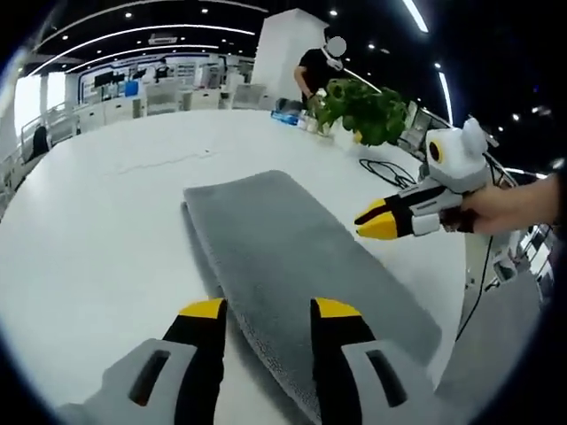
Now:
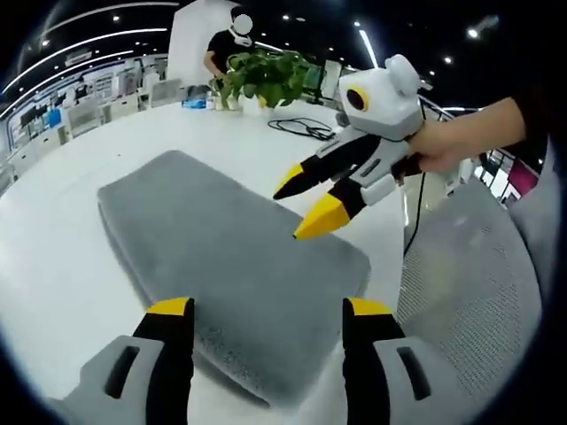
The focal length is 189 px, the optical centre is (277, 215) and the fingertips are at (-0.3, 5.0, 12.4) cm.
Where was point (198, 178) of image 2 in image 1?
[303, 210]
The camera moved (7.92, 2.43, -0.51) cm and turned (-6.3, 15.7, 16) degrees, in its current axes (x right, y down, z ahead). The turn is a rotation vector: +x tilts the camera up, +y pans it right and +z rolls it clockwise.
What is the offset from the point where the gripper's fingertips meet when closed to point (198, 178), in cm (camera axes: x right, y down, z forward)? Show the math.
Same point in image 1: (303, 210)
Lens distortion: too large to triangulate
Depth by eye ≈ 27.6 cm
Right of the camera ≈ -12.4 cm
Down from the camera ≈ -5.8 cm
From the fingertips = (right, down, depth) - fingertips = (-12.4, -5.8, 27.6) - (-0.3, 5.0, 12.4) = (-12.1, -10.8, 15.2) cm
Between the fingers? no
